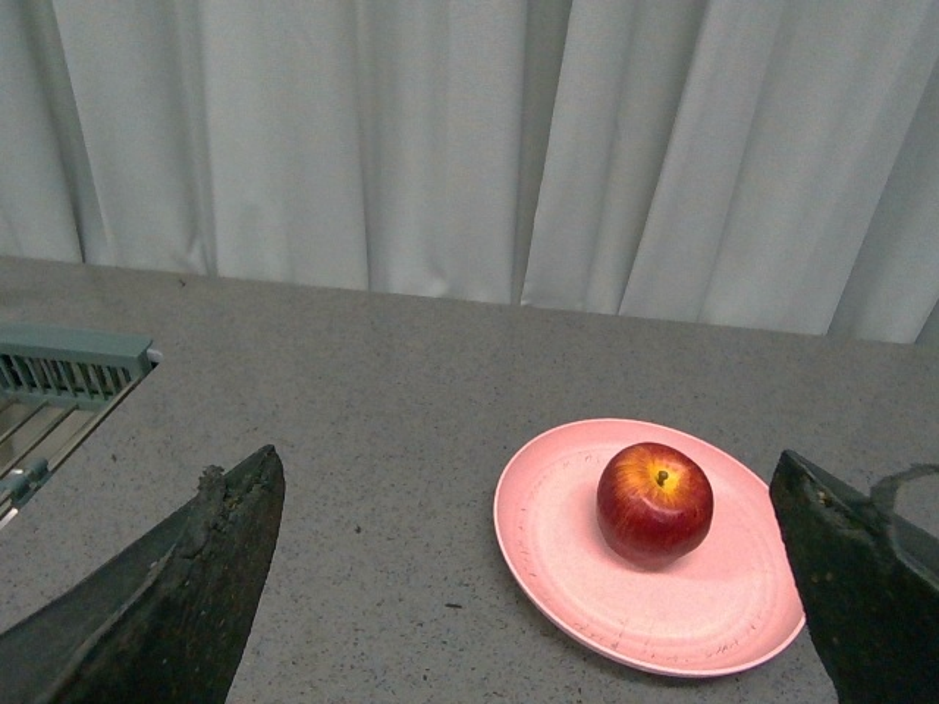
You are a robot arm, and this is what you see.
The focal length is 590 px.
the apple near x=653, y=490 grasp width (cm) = 7
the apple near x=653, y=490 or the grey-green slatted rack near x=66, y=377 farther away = grey-green slatted rack
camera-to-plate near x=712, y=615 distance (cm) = 39
